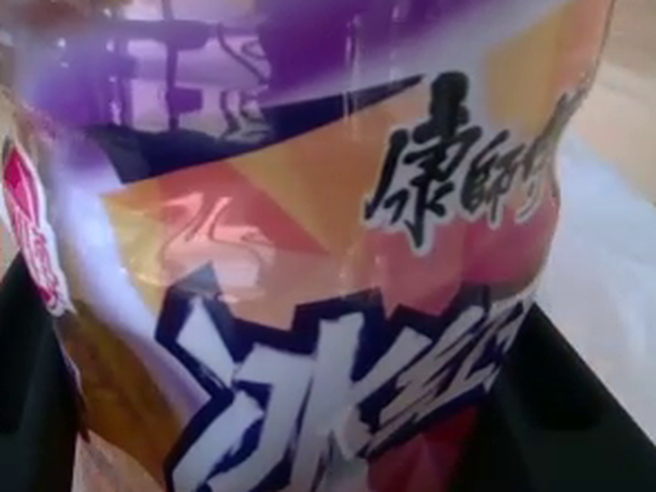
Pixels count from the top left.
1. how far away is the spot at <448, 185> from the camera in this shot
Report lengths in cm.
Roughly 6.5 cm.
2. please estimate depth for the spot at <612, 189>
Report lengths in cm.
17.0 cm, roughly.
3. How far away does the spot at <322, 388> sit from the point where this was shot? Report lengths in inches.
Its depth is about 2.8 in.
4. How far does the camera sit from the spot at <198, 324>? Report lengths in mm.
Roughly 66 mm from the viewpoint.
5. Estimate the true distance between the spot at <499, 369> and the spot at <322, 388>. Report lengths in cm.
Estimated: 2.6 cm.
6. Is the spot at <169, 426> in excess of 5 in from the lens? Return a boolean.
false
